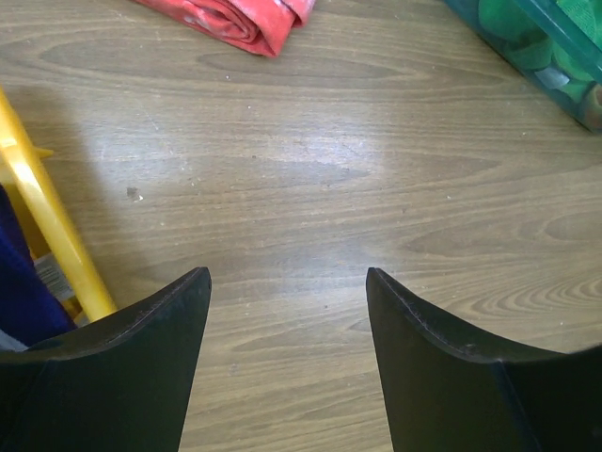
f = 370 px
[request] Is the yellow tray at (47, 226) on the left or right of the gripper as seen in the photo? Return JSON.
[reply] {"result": "left"}
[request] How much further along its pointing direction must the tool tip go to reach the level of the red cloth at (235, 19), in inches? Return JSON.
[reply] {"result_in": 6.7}
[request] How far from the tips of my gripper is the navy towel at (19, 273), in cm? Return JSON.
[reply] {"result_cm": 14.6}
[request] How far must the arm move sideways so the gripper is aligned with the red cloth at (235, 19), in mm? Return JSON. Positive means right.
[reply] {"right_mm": -36}
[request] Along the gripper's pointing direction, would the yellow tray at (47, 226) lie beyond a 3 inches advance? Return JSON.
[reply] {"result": false}
